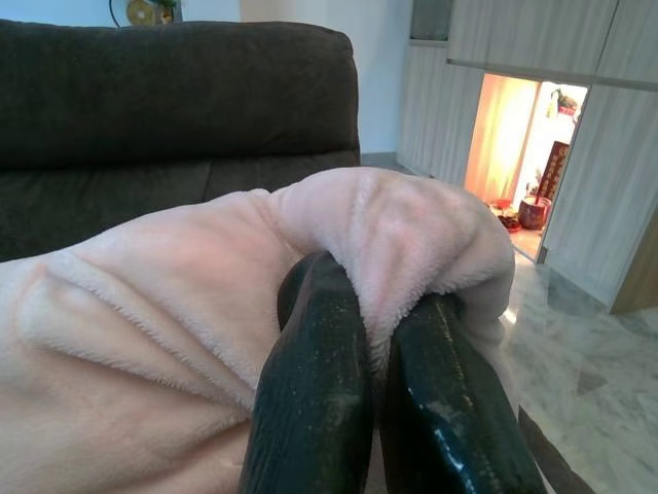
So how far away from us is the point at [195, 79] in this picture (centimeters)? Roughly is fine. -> 64 centimeters
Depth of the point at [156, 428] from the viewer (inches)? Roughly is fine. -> 3 inches
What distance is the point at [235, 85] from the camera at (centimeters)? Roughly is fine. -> 67 centimeters
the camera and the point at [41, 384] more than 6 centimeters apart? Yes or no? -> yes
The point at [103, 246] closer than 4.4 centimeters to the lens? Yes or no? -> no
